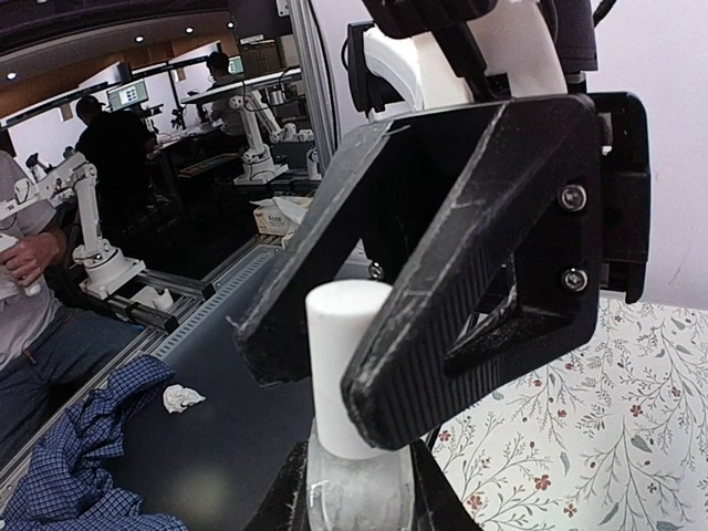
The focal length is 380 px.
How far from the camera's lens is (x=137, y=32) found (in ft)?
12.34

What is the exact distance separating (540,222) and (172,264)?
2.77m

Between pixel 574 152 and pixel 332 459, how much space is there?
0.257 ft

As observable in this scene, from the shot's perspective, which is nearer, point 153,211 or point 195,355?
point 195,355

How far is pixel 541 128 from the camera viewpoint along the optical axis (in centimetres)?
6.9

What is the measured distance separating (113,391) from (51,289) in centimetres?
64.5

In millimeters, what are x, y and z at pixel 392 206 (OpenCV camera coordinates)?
(10, -16, 104)

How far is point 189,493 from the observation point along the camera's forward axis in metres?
0.36

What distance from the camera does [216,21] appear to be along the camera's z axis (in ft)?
14.01

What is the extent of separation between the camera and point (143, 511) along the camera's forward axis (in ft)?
1.11

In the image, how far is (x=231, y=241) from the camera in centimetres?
263.8

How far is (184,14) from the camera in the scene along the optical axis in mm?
4013

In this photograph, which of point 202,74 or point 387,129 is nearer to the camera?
point 387,129

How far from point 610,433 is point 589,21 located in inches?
16.95

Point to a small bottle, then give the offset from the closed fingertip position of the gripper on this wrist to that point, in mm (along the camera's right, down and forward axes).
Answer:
[352,491], offset (-2, -12, -36)

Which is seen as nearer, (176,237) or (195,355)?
(195,355)

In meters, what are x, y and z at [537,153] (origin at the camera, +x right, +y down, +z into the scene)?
(0.036, -0.022, 0.066)

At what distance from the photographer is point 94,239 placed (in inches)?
31.04
